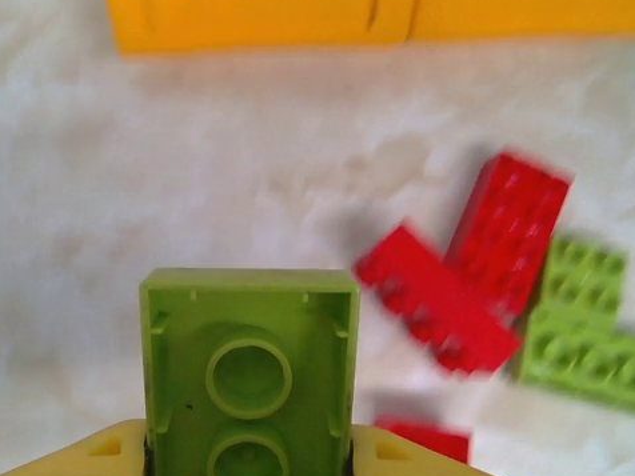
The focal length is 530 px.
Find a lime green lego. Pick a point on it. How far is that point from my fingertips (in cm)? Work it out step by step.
Where the fingertips would meet: pixel (250, 454), depth ≈ 9.4 cm
Lime green lego: pixel (250, 348), depth ≈ 8.2 cm
Forward = object depth - fingertip depth = 8.2 - 9.4 = -1.2 cm
Right of the fingertips ≈ 0.0 cm
Down from the fingertips ≈ -2.1 cm
Distance = √(forward² + right² + down²) = √((-1.2)² + 0.0² + (-2.1)²) = 2.4 cm
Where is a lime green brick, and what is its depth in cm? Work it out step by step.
Pixel: (584, 272)
Edge pixels: (544, 268), (620, 290)
Size in pixels = √((620 - 544)² + (290 - 268)²) = 79 px
Actual size ≈ 3.1 cm
Depth = focal length × actual size / size in pixels = 530 × 3.1 / 79 = 20.8 cm
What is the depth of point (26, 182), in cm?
23.3
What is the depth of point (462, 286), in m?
0.197
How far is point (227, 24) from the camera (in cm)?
20.9
